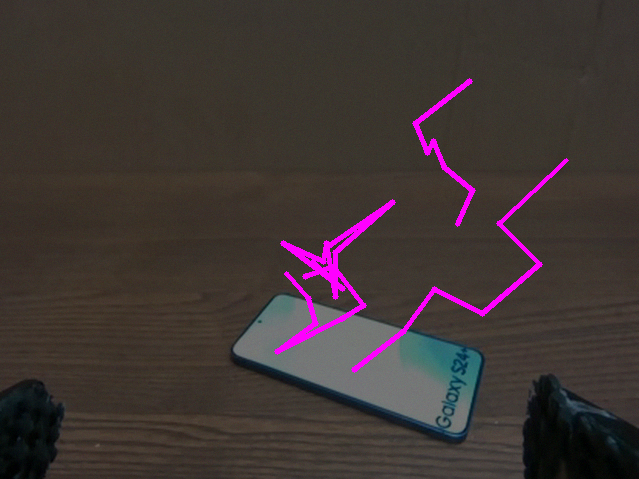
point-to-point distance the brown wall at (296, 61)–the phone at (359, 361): 371 millimetres
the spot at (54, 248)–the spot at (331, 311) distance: 281 millimetres
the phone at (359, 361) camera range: 326 millimetres
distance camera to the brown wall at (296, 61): 562 millimetres
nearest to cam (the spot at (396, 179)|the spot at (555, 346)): the spot at (555, 346)
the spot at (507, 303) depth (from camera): 397 millimetres
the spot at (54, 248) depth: 462 millimetres
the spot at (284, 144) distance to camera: 608 millimetres
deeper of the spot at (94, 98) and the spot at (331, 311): the spot at (94, 98)
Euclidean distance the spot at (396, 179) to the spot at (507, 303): 244 millimetres
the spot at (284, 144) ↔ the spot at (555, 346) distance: 379 millimetres
